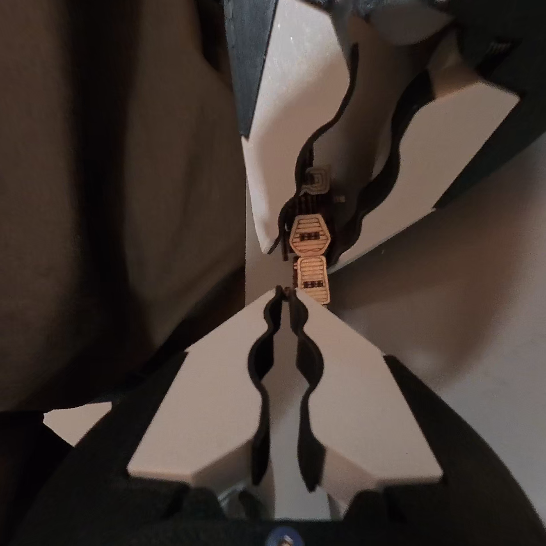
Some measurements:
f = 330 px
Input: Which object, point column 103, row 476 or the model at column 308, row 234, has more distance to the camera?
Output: the model at column 308, row 234
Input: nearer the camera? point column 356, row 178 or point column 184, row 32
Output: point column 356, row 178
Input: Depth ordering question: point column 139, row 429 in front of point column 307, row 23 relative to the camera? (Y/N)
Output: Y
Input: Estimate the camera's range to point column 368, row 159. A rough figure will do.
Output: about 7 in
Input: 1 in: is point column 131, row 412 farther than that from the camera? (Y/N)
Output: Y
